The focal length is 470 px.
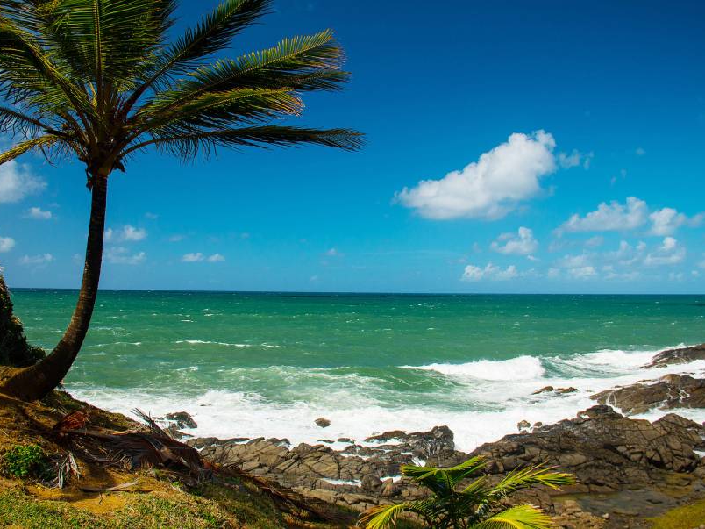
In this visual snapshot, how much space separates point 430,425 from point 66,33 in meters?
13.8

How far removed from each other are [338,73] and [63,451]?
5.29 m

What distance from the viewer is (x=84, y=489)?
4.24 metres

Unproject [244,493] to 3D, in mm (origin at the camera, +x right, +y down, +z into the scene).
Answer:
(-1254, 2645, 5388)

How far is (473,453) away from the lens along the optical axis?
12381 mm

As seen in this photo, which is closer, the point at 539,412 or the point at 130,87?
the point at 130,87

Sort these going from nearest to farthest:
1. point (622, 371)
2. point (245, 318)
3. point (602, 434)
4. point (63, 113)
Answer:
1. point (63, 113)
2. point (602, 434)
3. point (622, 371)
4. point (245, 318)

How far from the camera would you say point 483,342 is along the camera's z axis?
3805 centimetres

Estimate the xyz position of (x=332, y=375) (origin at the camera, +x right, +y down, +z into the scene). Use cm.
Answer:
(-98, 541, 2296)

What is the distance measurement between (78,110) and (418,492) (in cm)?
939

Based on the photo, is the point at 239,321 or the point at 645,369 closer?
the point at 645,369

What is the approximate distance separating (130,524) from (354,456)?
8.74 meters

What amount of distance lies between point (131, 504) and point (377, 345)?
32039mm

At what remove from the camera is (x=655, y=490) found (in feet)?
34.2

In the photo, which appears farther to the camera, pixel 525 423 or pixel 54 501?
pixel 525 423

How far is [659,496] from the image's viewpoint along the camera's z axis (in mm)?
10056

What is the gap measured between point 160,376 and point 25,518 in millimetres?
19135

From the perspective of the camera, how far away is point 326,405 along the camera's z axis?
16.9 meters

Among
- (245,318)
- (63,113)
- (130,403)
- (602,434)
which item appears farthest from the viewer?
(245,318)

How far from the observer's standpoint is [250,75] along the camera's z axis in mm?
5732

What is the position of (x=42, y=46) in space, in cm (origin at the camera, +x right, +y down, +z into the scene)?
(-319, -225, 474)

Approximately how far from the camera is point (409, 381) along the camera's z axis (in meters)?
21.7

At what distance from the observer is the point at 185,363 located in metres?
25.0
